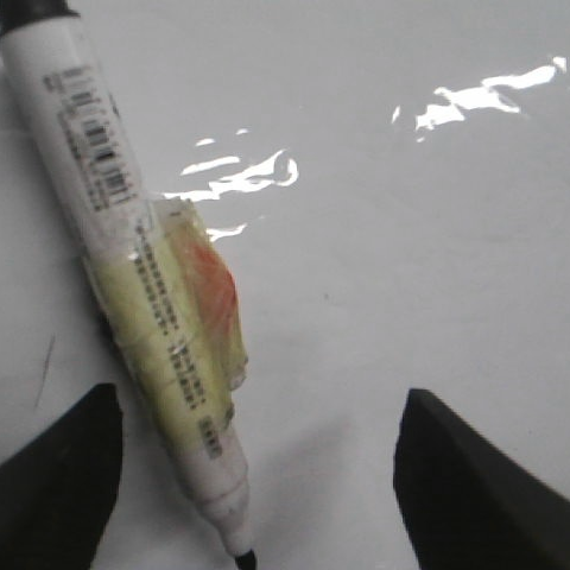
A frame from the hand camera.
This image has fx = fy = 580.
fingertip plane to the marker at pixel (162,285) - 0.6 cm
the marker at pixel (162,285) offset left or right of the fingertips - 1.9 cm to the left
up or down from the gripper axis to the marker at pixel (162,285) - up
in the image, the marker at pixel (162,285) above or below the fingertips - above
